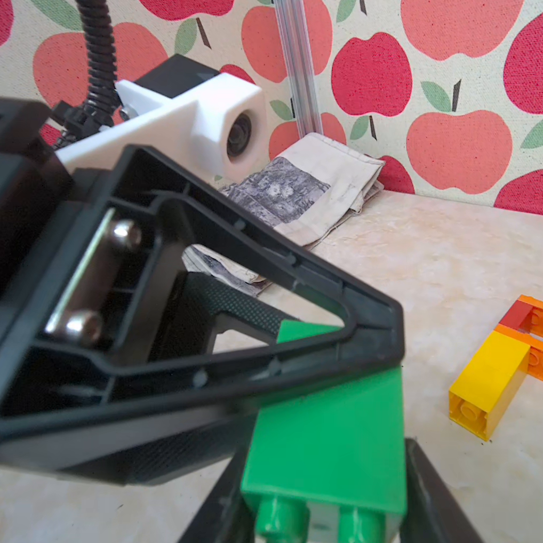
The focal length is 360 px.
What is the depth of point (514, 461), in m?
0.259
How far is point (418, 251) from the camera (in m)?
0.520
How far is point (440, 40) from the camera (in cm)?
54.8
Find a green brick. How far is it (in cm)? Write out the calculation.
Pixel: (326, 461)
Endpoints: (244, 474), (405, 469)
Size in the image = √((405 − 244)² + (474 − 469)²) = 161 px
True size ≈ 3.7 cm
Depth = focal length × true size ÷ size in the image = 360 × 3.7 ÷ 161 = 8.3 cm
